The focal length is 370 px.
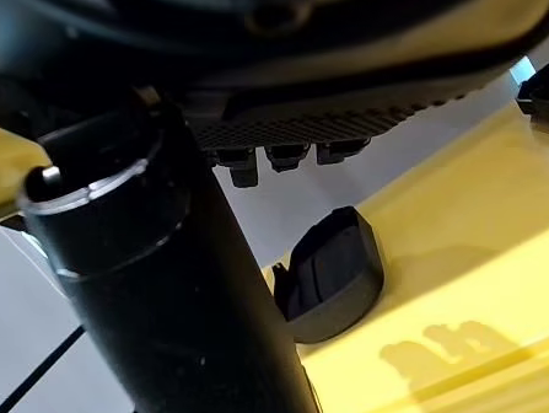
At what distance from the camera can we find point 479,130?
0.52 m

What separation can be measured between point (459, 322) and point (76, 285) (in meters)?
0.28

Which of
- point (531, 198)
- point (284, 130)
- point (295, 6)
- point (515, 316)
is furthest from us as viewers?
point (531, 198)

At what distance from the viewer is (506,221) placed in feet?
1.08

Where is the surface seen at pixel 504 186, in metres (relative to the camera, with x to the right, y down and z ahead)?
(0.214, -0.018, 0.373)

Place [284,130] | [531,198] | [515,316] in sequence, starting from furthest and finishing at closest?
[531,198] > [515,316] > [284,130]

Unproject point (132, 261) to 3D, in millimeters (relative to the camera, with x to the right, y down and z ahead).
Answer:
(-21, 8, 52)

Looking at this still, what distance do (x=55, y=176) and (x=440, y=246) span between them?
362 millimetres

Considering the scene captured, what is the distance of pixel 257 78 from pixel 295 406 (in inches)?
2.26

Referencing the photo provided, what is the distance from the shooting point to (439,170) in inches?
19.86

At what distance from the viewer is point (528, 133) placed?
42.9 cm

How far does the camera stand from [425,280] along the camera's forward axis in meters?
0.33

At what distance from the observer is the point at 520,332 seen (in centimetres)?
23.3

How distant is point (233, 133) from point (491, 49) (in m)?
0.04

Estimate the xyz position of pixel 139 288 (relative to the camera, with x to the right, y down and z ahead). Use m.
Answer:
(-0.020, 0.012, 0.053)

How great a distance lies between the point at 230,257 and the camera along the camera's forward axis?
0.194ft

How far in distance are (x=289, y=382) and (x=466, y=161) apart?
47.1 cm

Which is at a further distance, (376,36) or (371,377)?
(371,377)

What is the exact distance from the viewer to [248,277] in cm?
6.2

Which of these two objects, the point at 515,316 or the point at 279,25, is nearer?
the point at 279,25

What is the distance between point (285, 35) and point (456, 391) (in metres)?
0.25

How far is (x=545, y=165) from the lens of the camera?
14.12 inches

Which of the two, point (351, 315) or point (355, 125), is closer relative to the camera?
point (355, 125)
